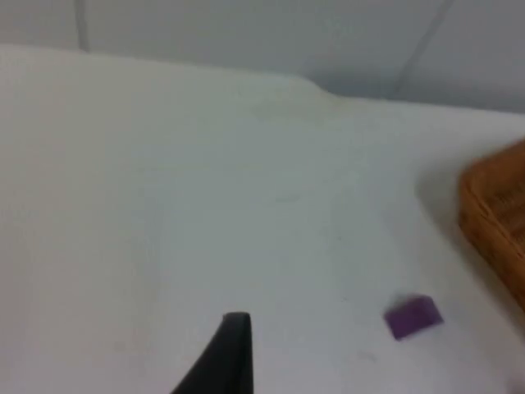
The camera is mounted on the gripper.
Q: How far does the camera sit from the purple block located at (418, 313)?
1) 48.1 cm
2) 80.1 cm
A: 1) 48.1 cm
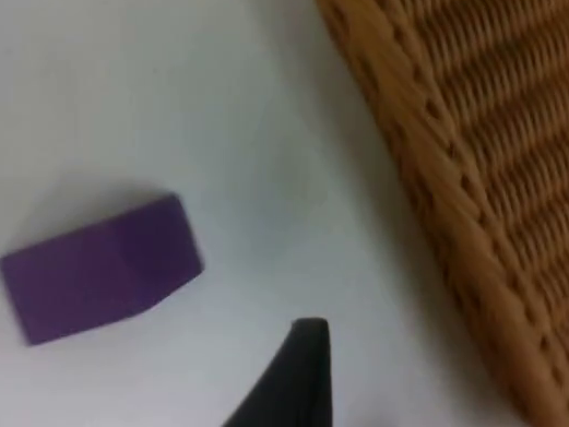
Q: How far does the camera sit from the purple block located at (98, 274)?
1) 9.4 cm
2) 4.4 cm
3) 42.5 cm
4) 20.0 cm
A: 4) 20.0 cm
